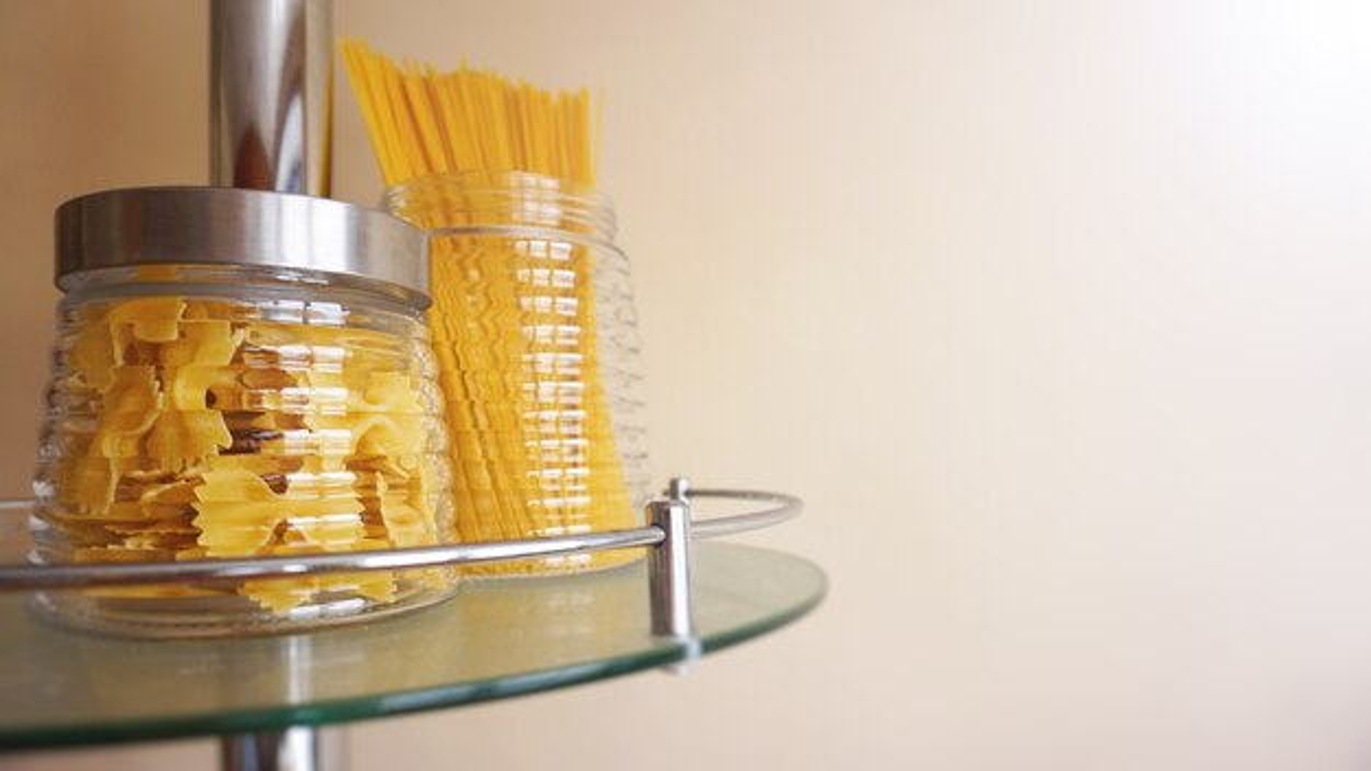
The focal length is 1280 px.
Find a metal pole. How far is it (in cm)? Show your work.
Pixel: (673, 570)
Edge pixels: (671, 482), (677, 671)
Apparent size = sqrt((677 - 671)**2 + (671 - 482)**2) = 189 px
Real size ~ 6.0 cm
Distance = focal length * real size / apparent size = 1280 * 6.0 / 189 = 40.6 cm
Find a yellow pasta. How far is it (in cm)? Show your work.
Pixel: (504, 301)
Edge pixels: (452, 73), (583, 564)
Apparent size = sqrt((583 - 452)**2 + (564 - 73)**2) = 508 px
Real size ~ 22.2 cm
Distance = focal length * real size / apparent size = 1280 * 22.2 / 508 = 55.9 cm
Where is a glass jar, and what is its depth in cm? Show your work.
Pixel: (239, 408)
Edge pixels: (222, 189), (257, 631)
Apparent size = sqrt((257 - 222)**2 + (631 - 189)**2) = 443 px
Real size ~ 15.3 cm
Distance = focal length * real size / apparent size = 1280 * 15.3 / 443 = 44.2 cm
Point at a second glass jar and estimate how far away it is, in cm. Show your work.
Pixel: (535, 358)
Edge pixels: (496, 174), (574, 568)
Apparent size = sqrt((574 - 496)**2 + (568 - 174)**2) = 402 px
Real size ~ 17.5 cm
Distance = focal length * real size / apparent size = 1280 * 17.5 / 402 = 55.7 cm
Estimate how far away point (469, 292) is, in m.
0.559
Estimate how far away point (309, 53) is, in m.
0.572
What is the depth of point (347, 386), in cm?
46.1
